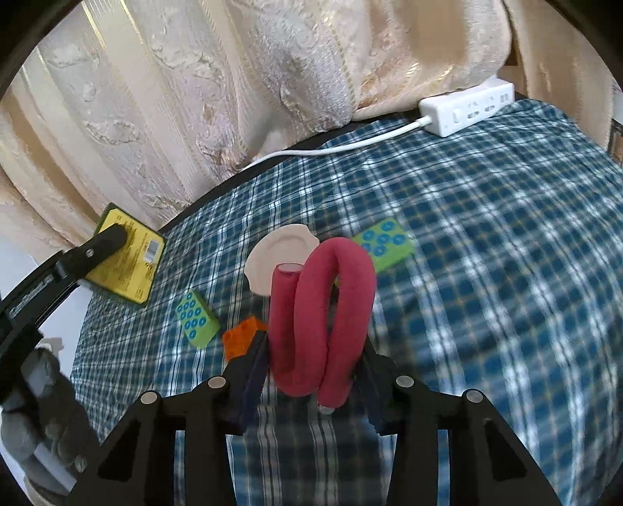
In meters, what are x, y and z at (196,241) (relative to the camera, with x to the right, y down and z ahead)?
(-0.162, -0.045, 0.304)

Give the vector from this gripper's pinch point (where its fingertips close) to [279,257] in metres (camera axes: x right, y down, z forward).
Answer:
(-0.027, -0.049, 0.055)

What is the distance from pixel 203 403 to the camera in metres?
0.062

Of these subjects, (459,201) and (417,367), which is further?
(459,201)

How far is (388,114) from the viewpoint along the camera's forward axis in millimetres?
274

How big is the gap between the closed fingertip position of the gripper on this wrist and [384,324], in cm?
4.4

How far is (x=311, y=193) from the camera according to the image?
0.249m

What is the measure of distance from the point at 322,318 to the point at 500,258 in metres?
0.126

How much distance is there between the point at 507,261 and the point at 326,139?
0.922 ft

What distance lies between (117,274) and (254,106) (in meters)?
0.258

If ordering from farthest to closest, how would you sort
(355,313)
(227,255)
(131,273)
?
(227,255)
(131,273)
(355,313)

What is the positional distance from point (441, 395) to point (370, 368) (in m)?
0.029

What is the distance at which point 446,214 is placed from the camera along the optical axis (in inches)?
6.38

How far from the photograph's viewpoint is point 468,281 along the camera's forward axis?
129 millimetres

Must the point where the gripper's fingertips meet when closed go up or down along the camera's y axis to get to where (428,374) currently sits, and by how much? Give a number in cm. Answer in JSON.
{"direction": "down", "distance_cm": 1.8}

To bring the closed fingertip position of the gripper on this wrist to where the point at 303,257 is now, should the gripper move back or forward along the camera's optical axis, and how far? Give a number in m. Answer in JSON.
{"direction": "forward", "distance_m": 0.043}

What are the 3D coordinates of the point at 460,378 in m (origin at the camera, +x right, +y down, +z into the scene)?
(0.079, 0.056, 0.102)

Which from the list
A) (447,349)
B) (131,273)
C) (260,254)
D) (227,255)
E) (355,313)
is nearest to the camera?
(355,313)

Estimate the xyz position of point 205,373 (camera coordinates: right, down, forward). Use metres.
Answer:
(-0.092, 0.084, 0.177)

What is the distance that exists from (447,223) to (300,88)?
0.735 feet

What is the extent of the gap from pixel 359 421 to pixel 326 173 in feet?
0.810

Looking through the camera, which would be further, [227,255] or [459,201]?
[227,255]

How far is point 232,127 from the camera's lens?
0.289 m

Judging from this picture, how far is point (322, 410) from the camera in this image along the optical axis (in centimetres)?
12.5

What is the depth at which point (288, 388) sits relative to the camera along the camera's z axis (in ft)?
0.343

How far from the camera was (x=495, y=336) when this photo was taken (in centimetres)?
10.4

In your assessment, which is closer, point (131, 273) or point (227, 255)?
point (131, 273)
